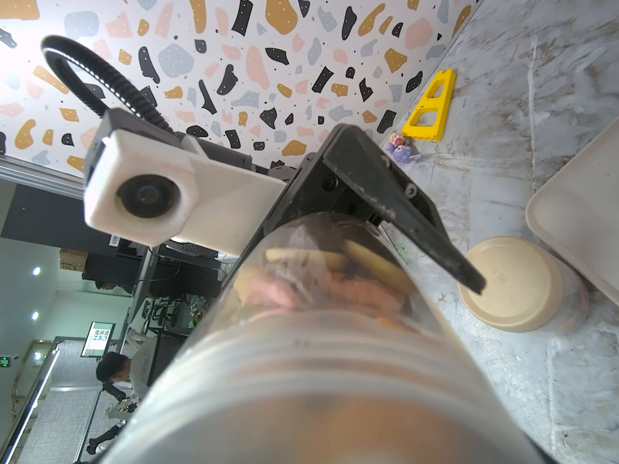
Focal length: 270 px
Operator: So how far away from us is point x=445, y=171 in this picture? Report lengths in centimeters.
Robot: 45.2 cm
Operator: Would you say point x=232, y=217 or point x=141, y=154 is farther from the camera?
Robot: Point x=232, y=217
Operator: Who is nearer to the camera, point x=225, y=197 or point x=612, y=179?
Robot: Point x=225, y=197
